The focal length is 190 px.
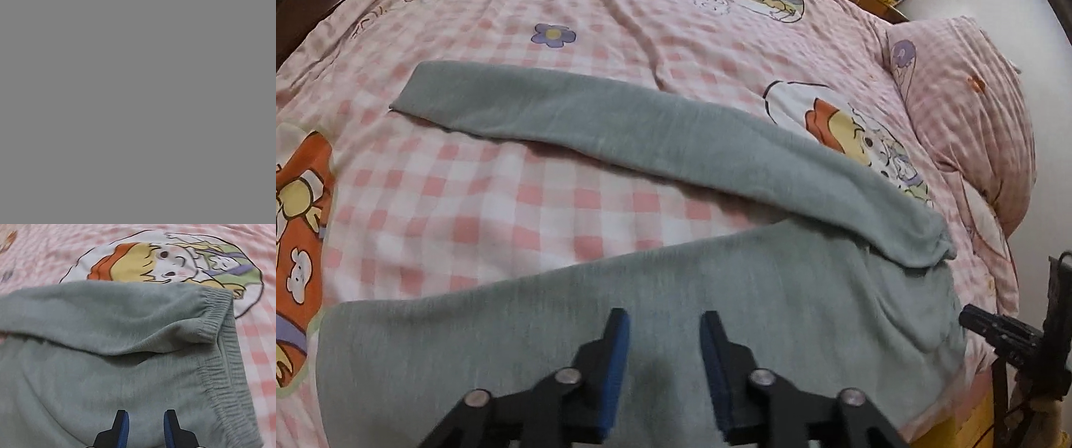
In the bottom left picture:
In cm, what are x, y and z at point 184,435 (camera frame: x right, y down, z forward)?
(2.3, 4.9, 8.4)

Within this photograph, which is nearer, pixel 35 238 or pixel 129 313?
pixel 129 313

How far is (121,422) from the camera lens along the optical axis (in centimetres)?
9.7

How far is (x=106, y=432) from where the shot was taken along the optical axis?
8.7cm

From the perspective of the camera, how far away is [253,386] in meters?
0.148

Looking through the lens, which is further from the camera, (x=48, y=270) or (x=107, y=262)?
(x=48, y=270)

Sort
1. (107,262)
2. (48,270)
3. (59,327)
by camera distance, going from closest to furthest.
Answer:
(59,327) → (107,262) → (48,270)

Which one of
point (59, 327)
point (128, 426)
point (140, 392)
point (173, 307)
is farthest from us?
point (59, 327)

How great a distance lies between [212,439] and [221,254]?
0.933 ft

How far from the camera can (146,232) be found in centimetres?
36.8

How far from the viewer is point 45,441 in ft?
0.492

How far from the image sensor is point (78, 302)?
24.1 centimetres

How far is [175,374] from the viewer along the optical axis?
0.158 metres

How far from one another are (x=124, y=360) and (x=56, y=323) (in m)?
0.113

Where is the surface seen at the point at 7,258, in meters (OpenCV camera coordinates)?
(-0.461, -0.296, 0.530)

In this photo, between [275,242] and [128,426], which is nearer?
[128,426]

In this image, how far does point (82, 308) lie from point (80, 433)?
0.149 metres

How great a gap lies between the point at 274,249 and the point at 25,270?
0.562 m

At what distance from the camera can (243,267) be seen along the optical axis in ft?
0.839

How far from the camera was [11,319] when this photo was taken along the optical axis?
0.876 feet

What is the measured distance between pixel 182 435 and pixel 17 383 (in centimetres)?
20.2

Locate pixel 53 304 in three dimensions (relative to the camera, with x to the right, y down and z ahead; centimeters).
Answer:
(-12.0, -4.8, 25.6)

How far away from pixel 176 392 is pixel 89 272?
0.262 meters
